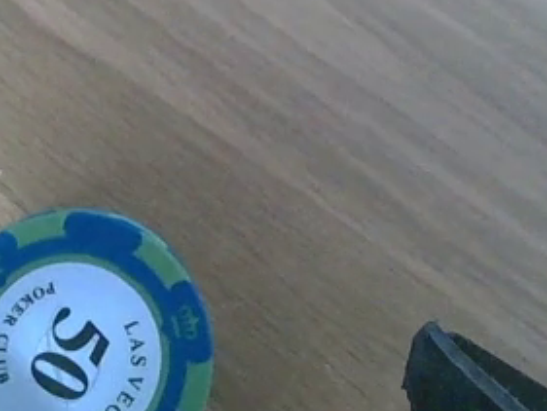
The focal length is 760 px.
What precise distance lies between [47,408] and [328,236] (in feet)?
0.167

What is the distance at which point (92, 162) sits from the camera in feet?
0.410

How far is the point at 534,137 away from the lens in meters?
0.131

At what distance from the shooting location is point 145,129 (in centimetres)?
12.6

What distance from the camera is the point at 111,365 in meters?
0.105

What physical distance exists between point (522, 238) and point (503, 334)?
0.050 ft

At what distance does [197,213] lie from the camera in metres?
0.126

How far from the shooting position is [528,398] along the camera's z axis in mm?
80

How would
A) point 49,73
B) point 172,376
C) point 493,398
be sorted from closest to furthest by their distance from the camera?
point 493,398
point 172,376
point 49,73

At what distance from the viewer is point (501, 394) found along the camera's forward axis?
81mm

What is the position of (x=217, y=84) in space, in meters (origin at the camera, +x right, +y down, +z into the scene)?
(-0.010, -0.020, 0.128)

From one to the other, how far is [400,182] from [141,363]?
5.2 centimetres

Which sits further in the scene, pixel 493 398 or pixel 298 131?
pixel 298 131

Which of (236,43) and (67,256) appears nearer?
(67,256)

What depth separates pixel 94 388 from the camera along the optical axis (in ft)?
0.342

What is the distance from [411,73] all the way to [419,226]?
1.00 inches

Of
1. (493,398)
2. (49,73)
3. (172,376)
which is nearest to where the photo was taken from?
(493,398)

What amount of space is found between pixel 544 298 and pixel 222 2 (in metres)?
0.070

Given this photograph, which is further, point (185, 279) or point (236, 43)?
point (236, 43)

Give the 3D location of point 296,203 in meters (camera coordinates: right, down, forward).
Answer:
(0.003, 0.000, 0.127)

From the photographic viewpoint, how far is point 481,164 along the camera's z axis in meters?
0.130

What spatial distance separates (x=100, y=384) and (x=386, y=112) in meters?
0.063

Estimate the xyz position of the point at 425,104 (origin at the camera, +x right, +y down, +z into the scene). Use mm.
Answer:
(25, -17, 130)
